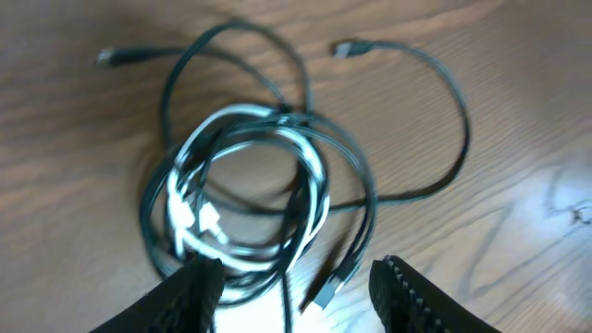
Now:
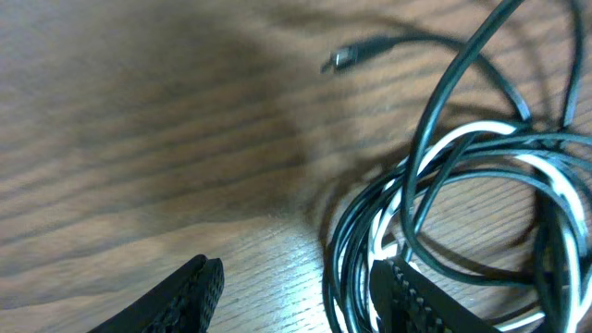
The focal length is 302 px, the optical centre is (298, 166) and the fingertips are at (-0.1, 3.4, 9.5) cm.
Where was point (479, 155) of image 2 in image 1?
[247, 131]
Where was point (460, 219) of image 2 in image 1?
[246, 177]
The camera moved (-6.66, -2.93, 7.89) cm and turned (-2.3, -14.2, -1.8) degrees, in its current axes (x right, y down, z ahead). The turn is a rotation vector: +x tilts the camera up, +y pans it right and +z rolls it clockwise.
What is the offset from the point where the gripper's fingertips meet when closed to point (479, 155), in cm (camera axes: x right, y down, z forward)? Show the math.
In image 1: (247, 131)
Lens distortion: small
Corrected for the turn = (247, 131) rotated by (2.3, 14.2, 1.8) degrees = (324, 119)
Shift in x = 324 - 479 = -155 px
Pixels from centre = 324 - 298 = 26 px
Depth = (focal length * move right - pixels from centre * move ahead) / shift = (302 * (-6.66) - 26 * 7.89) / (-155) = (-2011.32 - 205.14) / (-155) = -2216.46 / (-155) = 14.3 cm
Right of the camera = (x - centre x) * depth / focal length = (479 - 298) * 14.3 / 302 = 8.6 cm
Down from the camera = (y - centre y) * depth / focal length = (155 - 166) * 14.3 / 302 = -0.5 cm
Offset = (right, down, depth) - fingertips = (8.6, -0.5, 14.3) - (-0.1, 3.4, 9.5) = (8.7, -3.9, 4.8) cm
Between the fingers? no
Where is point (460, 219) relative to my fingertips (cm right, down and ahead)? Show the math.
In image 1: (246, 177)
Lens distortion: small
Corrected for the turn = (246, 177) rotated by (2.3, 14.2, 1.8) degrees = (321, 164)
Shift in x = 321 - 460 = -139 px
Pixels from centre = 321 - 298 = 23 px
Depth = (focal length * move right - pixels from centre * move ahead) / shift = (302 * (-6.66) - 23 * 7.89) / (-139) = (-2011.32 - 181.47) / (-139) = -2192.79 / (-139) = 15.8 cm
Right of the camera = (x - centre x) * depth / focal length = (460 - 298) * 15.8 / 302 = 8.5 cm
Down from the camera = (y - centre y) * depth / focal length = (219 - 166) * 15.8 / 302 = 2.8 cm
Offset = (right, down, depth) - fingertips = (8.5, 2.8, 15.8) - (-0.1, 3.4, 9.5) = (8.6, -0.6, 6.3) cm
Between the fingers? no
